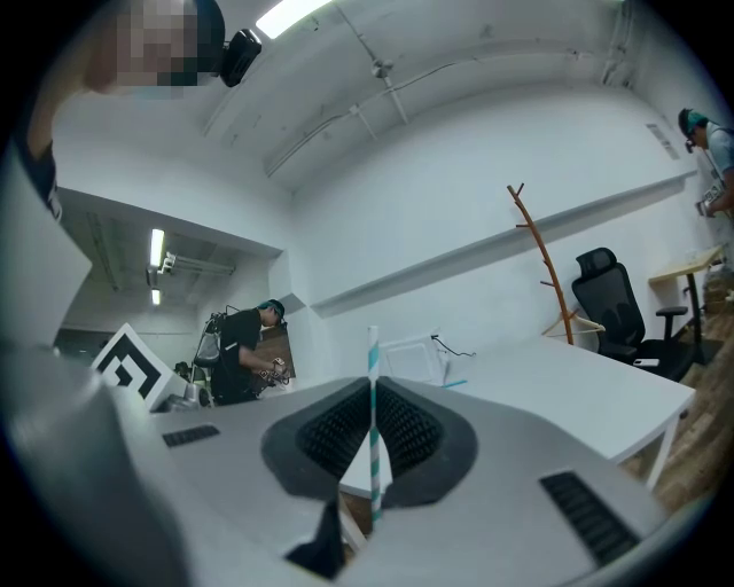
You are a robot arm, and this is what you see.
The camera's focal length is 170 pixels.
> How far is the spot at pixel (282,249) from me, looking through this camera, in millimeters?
1718 mm.
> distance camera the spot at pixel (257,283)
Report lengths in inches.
92.8 in.
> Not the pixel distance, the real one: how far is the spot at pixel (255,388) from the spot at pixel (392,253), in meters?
1.391 m.
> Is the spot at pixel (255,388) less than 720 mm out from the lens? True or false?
False.
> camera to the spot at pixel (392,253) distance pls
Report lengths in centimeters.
132.3 cm.
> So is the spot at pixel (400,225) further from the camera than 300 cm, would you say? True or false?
False.
